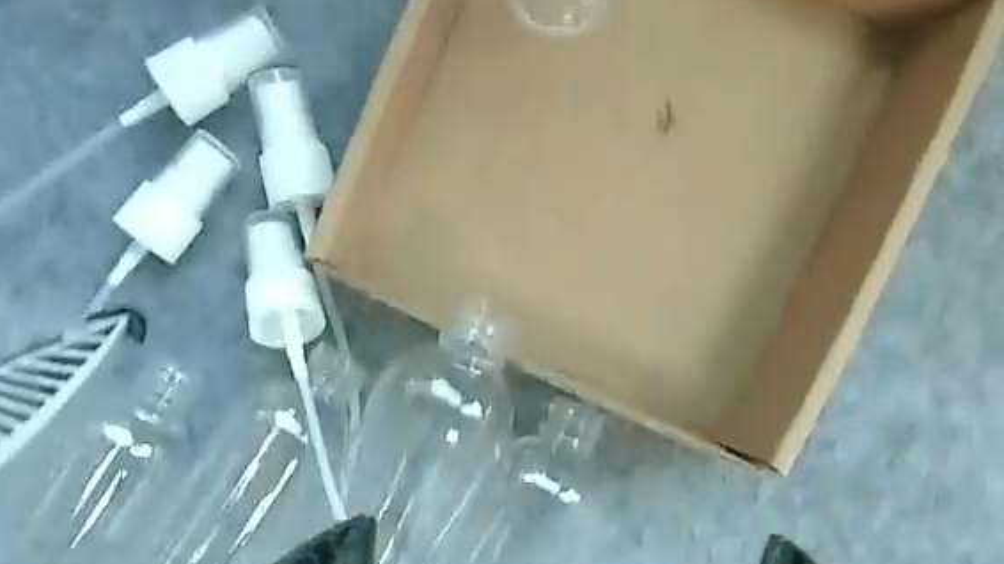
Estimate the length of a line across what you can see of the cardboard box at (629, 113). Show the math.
True size: about 15.3 cm
Edges: (405, 13), (908, 237)
Apparent size = sqrt((908 - 405)^2 + (237 - 13)^2) = 551 px
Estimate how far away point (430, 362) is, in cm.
21.9
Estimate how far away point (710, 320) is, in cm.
26.5
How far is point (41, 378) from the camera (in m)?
0.157
